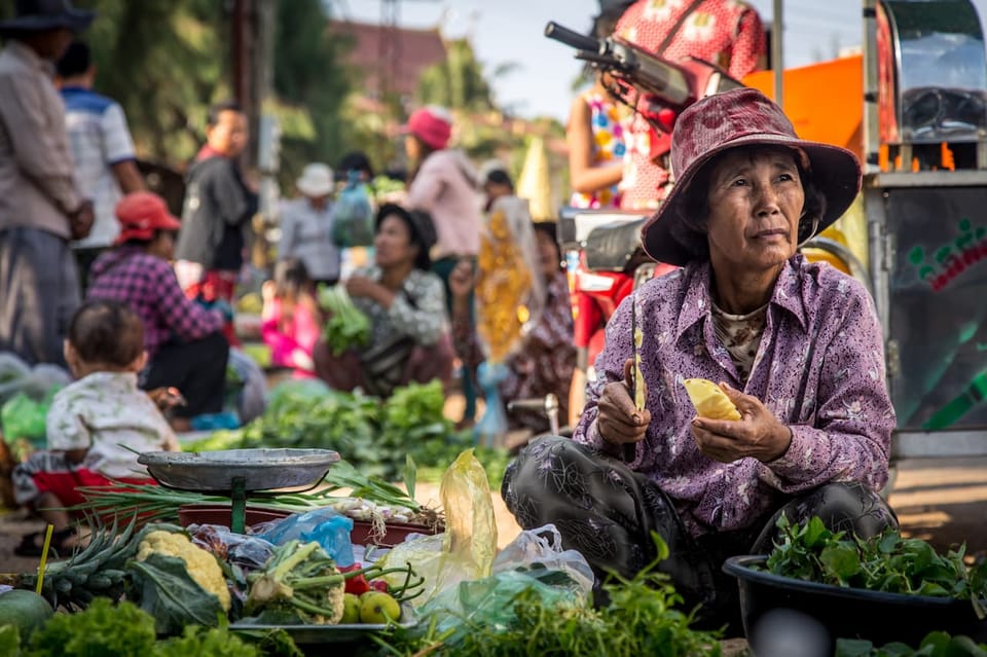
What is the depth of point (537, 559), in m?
2.910
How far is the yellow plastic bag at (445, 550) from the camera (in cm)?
293.0
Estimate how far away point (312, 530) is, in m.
2.941
